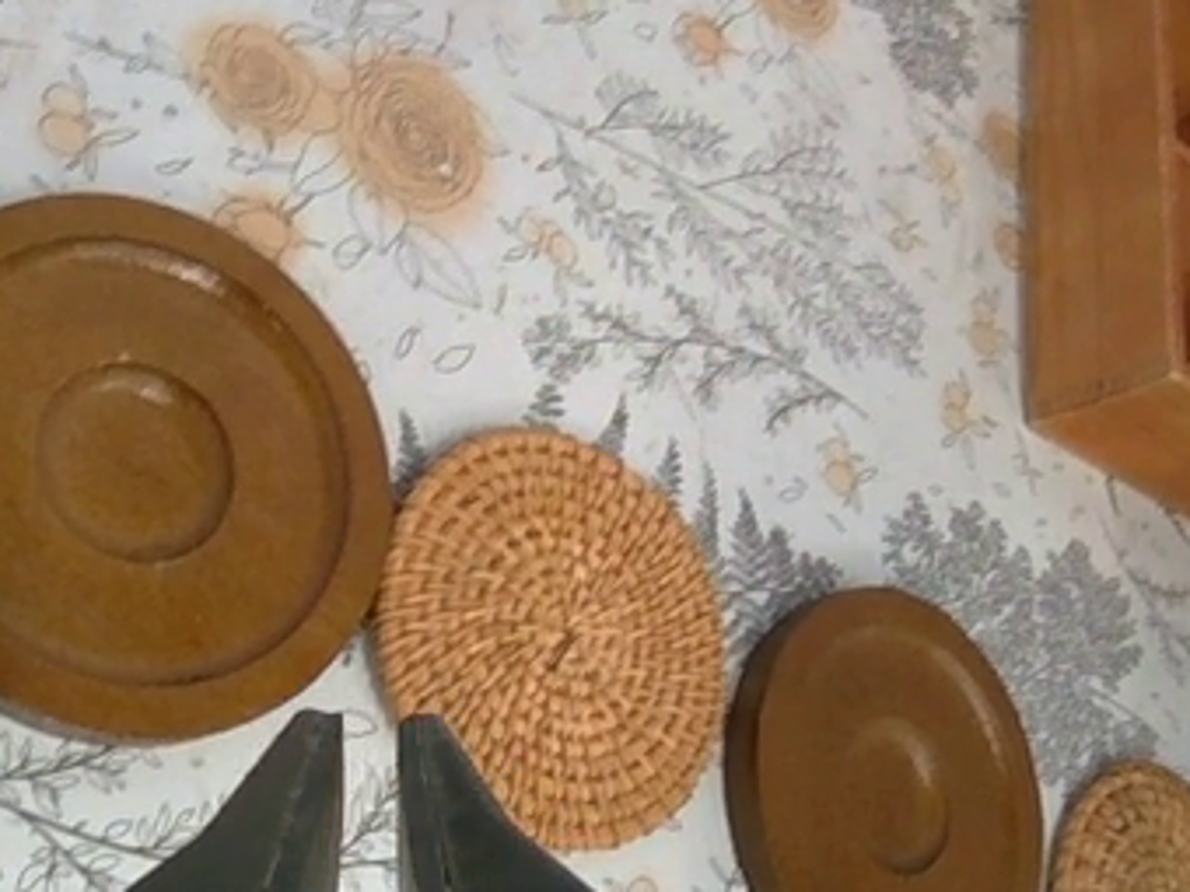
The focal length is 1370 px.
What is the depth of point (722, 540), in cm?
35.2
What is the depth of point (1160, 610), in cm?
44.9
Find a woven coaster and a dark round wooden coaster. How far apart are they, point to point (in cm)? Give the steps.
Woven coaster: at (547, 592), depth ≈ 31.1 cm
Dark round wooden coaster: at (120, 501), depth ≈ 26.2 cm
Offset across the image ≈ 8.9 cm
Depth offset = 31.1 - 26.2 = 4.9 cm
Distance = √(offset across the image² + depth offset²) = √(8.9² + 4.9²) = 10.2 cm
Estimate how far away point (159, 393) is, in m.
0.271
